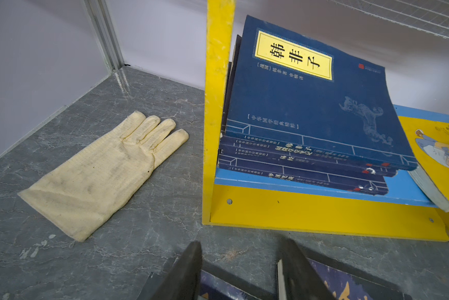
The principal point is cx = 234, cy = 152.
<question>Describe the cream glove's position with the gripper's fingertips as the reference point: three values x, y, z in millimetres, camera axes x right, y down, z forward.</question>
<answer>[-246, 6, 188]</answer>
